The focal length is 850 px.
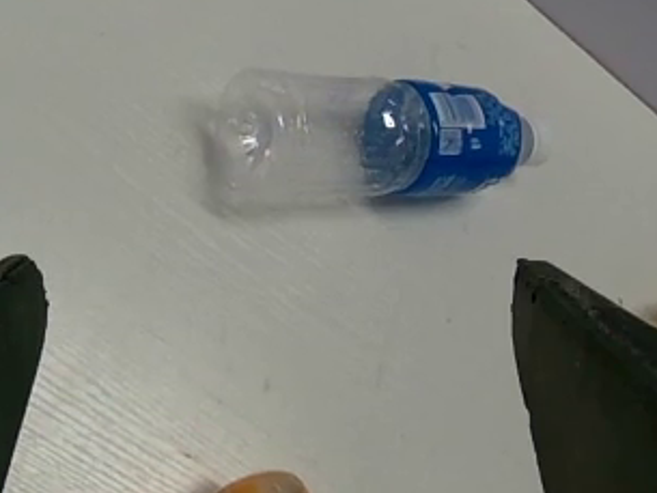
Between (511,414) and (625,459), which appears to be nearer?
(625,459)

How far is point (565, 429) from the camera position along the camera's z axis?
0.12 metres

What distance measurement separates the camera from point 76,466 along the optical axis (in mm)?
363

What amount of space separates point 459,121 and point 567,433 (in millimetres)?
341

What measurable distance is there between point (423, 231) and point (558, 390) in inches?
14.66

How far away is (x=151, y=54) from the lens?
0.44 metres

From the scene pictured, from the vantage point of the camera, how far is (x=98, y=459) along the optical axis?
0.37m

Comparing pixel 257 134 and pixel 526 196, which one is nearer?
pixel 257 134

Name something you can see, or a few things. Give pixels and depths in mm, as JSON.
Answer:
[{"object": "blue-label bottle", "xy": [375, 141], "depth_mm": 463}]

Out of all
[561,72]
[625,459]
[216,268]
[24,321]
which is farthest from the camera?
[561,72]

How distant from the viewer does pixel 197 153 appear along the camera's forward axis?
43.6 cm

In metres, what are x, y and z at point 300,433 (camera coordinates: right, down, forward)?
(-0.014, 0.090, 0.418)

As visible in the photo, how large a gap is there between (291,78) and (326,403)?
0.597ft

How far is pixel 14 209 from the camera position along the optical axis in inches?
15.01

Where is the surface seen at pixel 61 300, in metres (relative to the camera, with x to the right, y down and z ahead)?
(-0.120, 0.024, 0.380)

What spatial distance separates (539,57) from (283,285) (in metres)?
0.28

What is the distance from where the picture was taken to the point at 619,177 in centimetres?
59.1

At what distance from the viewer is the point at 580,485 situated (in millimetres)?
115
